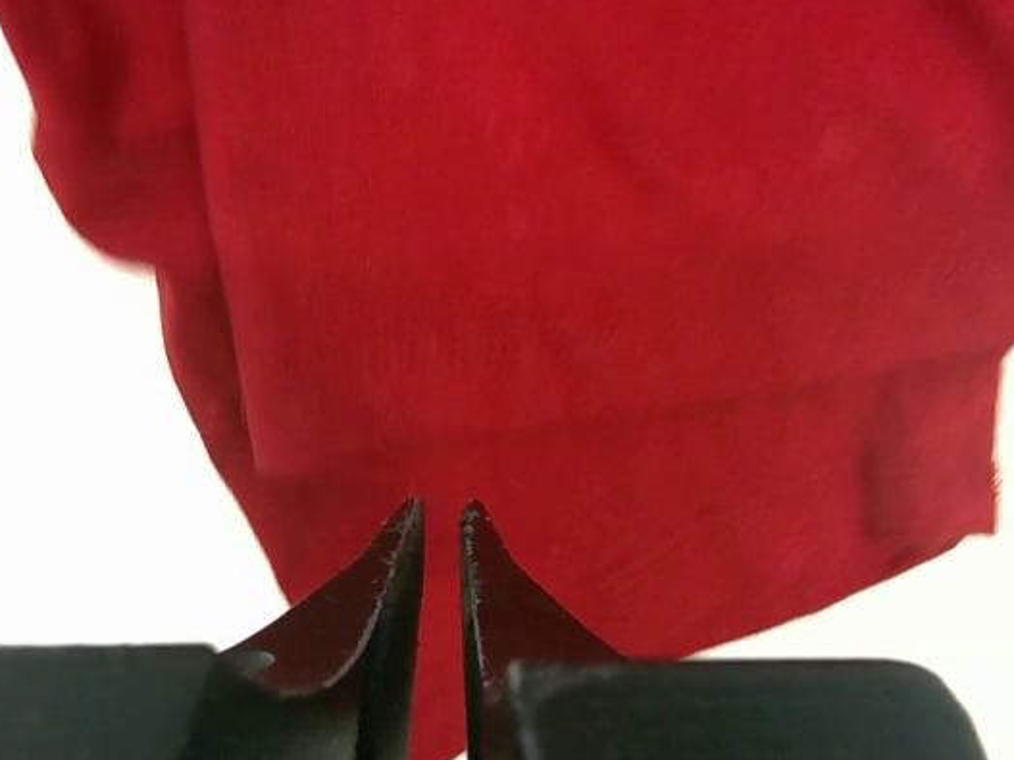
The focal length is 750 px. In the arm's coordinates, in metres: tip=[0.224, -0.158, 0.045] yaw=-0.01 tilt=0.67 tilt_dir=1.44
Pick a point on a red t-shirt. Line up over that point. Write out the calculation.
Red t-shirt: at (662, 260)
Where the gripper would land: (426, 509)
Error right in the picture ≈ 0.052 m
Error up in the picture ≈ 0.059 m
Picture right, in the arm's axes = (cos(yaw), sin(yaw)) = (cos(-0.01), sin(-0.01)) = (1.000, -0.010)
Picture up, in the arm's axes = (-sin(yaw), cos(yaw)) = (0.010, 1.000)
Move = error right × picture right + error up × picture up = 0.052 × (1.000, -0.010) + 0.059 × (0.010, 1.000) = (0.053, 0.058) m
Goal = tip + move = (0.224, -0.158) + (0.053, 0.058) = (0.277, -0.100) m
Length of the move = √(0.053² + 0.058²) = 0.079 m
Already lined up (within 0.02 m)? 0.079 ≥ 0.02, so no
